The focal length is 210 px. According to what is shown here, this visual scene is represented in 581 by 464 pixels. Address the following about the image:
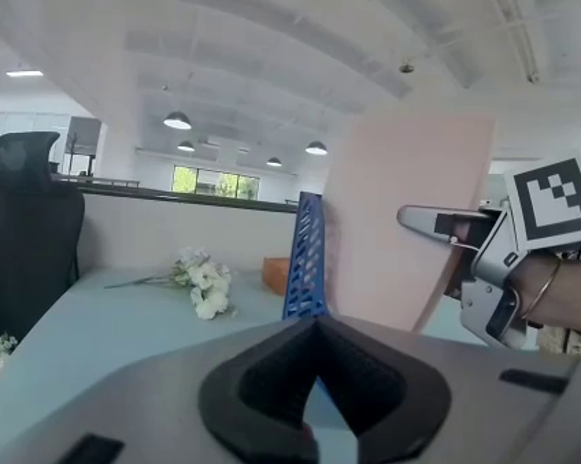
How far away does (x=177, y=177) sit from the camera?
5282 mm

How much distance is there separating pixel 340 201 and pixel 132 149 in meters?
6.464

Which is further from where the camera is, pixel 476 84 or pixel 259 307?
pixel 476 84

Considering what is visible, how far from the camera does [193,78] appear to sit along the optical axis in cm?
340.8

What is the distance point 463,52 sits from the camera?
1.635 meters

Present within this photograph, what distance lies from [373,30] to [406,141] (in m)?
3.372

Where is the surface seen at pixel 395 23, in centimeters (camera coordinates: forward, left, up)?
(170.9, -132.4, 273.2)

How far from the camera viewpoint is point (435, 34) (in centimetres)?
157.0

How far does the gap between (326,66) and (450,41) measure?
2111mm

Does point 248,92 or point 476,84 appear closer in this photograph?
point 476,84

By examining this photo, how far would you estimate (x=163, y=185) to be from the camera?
5.204 metres

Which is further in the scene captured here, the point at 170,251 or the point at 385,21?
the point at 385,21

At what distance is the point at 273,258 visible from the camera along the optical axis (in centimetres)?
74.0

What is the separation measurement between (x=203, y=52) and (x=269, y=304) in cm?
430.5

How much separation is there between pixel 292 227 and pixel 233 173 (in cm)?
540.1

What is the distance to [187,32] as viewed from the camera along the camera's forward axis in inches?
90.63

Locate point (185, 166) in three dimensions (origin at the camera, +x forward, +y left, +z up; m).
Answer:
(5.277, 2.924, 1.751)

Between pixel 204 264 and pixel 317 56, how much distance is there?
3895mm

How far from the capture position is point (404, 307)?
0.208 meters

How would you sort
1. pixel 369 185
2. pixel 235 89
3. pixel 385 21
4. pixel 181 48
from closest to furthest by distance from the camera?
pixel 369 185
pixel 385 21
pixel 181 48
pixel 235 89

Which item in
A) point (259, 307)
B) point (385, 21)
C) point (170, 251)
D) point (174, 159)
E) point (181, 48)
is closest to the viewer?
point (259, 307)

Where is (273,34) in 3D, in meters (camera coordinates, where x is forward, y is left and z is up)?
(2.421, 0.355, 3.070)

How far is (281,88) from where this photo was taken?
3.716 m
